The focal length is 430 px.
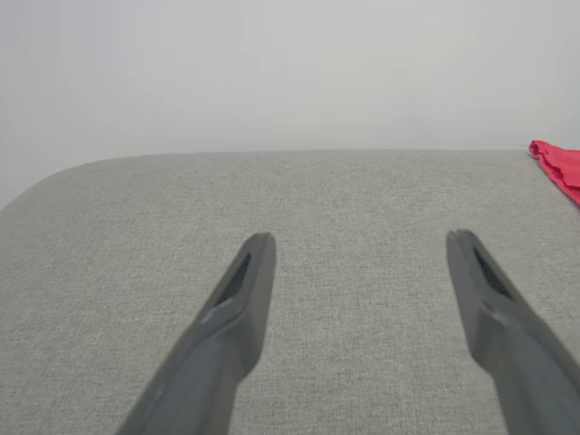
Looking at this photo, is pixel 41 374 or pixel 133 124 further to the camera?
pixel 133 124

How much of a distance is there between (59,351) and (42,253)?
0.12 m

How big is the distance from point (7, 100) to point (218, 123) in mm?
274

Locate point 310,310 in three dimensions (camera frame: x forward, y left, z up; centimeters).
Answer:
(28.5, -1.3, -6.0)

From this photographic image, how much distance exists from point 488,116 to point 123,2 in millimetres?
515

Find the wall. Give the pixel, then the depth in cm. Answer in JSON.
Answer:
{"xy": [241, 8], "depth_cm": 53.7}

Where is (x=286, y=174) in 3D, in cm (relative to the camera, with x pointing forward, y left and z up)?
(44.4, 0.3, 4.4)

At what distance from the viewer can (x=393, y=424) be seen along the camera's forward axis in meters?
0.22

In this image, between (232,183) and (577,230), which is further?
(232,183)

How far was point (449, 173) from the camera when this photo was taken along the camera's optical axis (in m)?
0.42

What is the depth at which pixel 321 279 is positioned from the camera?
0.31 m

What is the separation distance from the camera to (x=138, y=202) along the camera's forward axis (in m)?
0.43

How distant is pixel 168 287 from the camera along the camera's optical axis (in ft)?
1.06

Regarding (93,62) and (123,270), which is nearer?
(123,270)

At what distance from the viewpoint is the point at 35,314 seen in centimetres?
32.5

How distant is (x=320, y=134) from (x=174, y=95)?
20.6cm

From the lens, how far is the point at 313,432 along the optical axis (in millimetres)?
226

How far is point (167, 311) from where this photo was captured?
304 mm
